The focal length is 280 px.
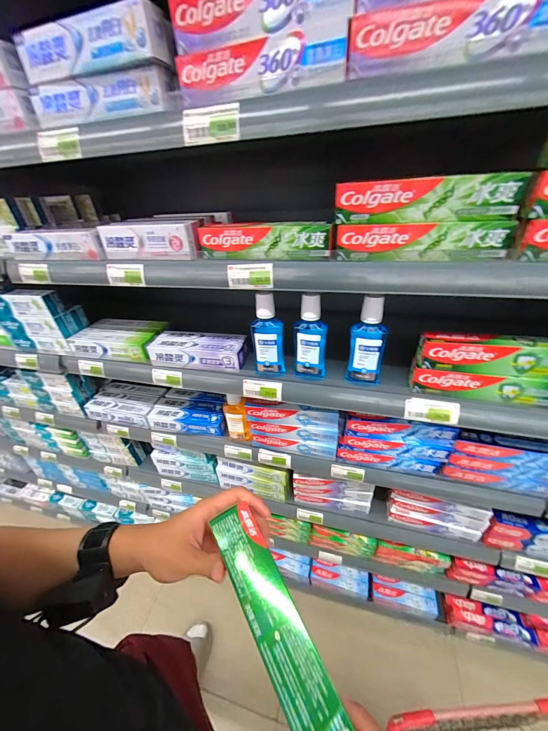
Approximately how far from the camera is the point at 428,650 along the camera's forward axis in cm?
103.2

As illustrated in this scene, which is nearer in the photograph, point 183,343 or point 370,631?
point 183,343

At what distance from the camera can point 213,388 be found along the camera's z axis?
2.160 ft

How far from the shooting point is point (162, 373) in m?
0.678

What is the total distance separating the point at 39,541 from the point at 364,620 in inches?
51.78

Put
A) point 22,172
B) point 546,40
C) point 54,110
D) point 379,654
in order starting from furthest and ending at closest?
point 379,654 > point 22,172 > point 54,110 > point 546,40

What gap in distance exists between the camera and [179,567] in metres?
0.290

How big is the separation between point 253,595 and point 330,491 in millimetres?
613

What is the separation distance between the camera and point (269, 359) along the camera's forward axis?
0.594 metres

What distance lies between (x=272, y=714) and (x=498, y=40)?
1649 millimetres

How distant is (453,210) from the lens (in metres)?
0.365

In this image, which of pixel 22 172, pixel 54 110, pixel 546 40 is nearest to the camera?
pixel 546 40

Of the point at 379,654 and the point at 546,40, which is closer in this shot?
the point at 546,40

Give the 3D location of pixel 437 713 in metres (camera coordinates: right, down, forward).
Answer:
(0.276, 0.587, 0.471)

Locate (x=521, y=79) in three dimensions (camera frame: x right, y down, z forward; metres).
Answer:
(0.257, -0.297, 0.290)

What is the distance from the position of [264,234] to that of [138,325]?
1.555 ft

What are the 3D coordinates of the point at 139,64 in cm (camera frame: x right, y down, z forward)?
(-17.8, -40.0, 37.2)

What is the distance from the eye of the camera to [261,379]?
617 mm

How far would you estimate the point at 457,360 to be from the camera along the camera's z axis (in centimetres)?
48.6

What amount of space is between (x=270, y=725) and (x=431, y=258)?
145.6 centimetres

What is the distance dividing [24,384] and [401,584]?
1432mm

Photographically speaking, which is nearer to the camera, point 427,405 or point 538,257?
point 538,257

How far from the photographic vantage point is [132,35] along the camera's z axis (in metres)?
0.373
